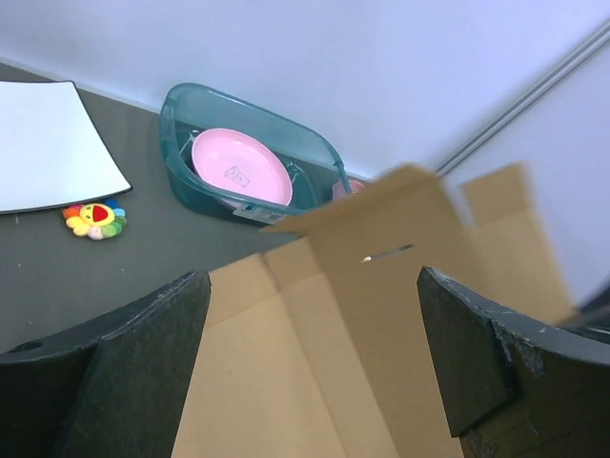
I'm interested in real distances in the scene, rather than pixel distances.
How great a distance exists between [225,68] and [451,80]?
480mm

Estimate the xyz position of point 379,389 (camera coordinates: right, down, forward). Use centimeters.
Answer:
(7.8, 17.9, 41.6)

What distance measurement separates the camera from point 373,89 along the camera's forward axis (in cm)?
76.9

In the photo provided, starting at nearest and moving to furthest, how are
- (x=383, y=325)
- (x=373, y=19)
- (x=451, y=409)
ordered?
(x=451, y=409)
(x=383, y=325)
(x=373, y=19)

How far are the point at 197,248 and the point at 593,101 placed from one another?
86.1 centimetres

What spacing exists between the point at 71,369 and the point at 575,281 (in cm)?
91.0

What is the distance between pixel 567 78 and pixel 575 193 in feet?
0.89

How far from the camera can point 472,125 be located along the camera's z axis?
0.94 meters

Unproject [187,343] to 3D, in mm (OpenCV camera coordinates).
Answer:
(-41, 38, 123)

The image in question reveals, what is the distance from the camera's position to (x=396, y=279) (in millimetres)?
382

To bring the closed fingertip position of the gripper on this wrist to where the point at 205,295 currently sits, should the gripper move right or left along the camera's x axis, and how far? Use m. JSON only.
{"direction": "left", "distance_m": 0.041}

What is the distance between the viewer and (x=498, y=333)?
0.08 m

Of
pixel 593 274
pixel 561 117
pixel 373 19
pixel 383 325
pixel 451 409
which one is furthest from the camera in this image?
pixel 561 117

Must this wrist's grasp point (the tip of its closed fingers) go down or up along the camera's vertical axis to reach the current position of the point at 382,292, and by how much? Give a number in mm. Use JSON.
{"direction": "down", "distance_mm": 47}

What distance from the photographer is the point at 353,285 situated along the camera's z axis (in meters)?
0.41

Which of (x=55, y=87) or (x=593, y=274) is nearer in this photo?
(x=55, y=87)

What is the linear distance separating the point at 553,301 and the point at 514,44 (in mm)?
650

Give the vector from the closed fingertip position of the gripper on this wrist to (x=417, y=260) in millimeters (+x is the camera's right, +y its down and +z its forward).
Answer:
(105, 11, 217)

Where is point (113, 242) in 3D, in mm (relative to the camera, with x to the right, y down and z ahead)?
(-255, 17, 481)

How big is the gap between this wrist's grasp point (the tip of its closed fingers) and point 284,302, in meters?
0.30

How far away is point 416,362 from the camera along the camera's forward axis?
38.6cm

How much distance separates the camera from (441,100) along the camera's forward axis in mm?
845

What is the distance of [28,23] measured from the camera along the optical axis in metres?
0.52

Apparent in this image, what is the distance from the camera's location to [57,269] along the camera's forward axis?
42.4cm

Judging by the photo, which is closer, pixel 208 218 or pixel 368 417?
pixel 368 417

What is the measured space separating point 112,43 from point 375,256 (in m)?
0.52

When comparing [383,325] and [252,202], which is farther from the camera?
[252,202]
